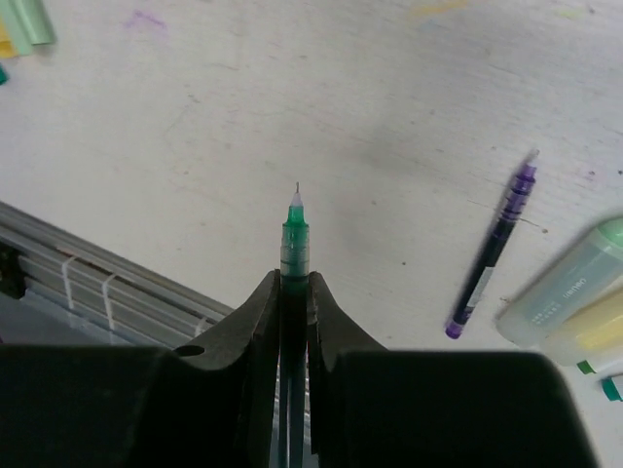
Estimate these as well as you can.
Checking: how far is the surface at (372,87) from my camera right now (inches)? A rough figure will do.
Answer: 8in.
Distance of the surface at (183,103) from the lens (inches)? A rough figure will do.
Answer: 9in.
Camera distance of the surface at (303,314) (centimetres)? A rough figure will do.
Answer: 13cm.
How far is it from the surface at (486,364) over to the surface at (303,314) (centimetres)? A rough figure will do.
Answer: 10cm.
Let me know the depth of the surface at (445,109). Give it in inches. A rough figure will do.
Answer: 7in.
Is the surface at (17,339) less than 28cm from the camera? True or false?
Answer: False.
